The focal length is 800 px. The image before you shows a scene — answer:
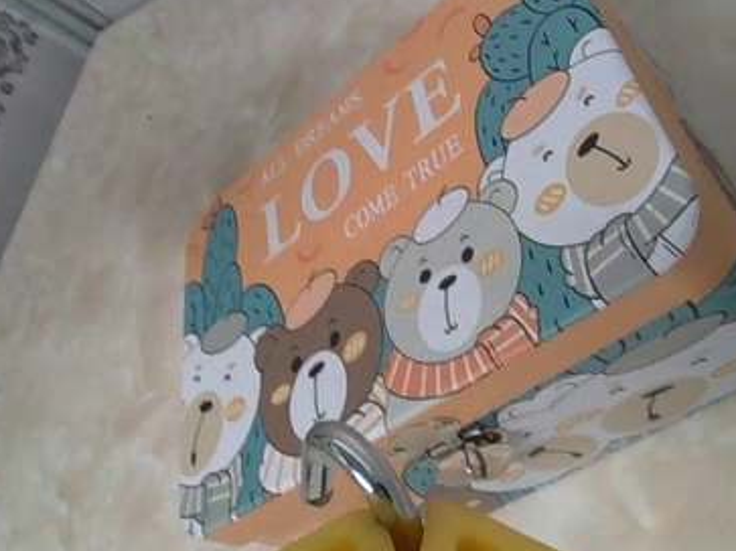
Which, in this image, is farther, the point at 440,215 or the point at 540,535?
the point at 540,535

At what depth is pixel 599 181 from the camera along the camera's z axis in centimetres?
17.7

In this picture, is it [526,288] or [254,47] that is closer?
[526,288]

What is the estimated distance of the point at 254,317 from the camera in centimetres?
25.6

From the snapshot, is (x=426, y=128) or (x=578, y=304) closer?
(x=578, y=304)

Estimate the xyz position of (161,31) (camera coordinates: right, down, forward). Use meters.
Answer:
(-0.170, -0.201, 0.655)

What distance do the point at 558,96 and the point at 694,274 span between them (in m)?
0.060

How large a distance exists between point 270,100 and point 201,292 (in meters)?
0.213

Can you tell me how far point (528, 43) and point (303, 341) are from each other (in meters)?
0.104

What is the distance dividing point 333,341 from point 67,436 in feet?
1.056

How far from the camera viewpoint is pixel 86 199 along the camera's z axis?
0.623m

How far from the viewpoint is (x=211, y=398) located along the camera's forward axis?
25.4 cm

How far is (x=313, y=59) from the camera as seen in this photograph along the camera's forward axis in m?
0.450

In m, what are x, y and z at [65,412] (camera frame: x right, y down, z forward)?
(-0.186, 0.084, 0.501)

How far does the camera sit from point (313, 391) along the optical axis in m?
0.220

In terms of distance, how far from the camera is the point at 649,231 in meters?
0.163

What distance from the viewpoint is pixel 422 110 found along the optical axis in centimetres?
23.4

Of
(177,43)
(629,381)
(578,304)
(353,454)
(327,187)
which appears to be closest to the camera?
(353,454)

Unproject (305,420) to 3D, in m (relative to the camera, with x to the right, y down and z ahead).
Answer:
(-0.017, 0.039, 0.217)

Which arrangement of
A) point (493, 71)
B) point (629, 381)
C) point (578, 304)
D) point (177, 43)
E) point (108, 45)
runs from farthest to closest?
point (108, 45), point (177, 43), point (493, 71), point (629, 381), point (578, 304)

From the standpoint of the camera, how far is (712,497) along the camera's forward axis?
205 mm

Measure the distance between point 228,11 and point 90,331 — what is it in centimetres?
24.3

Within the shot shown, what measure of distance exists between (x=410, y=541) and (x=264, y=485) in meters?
0.144
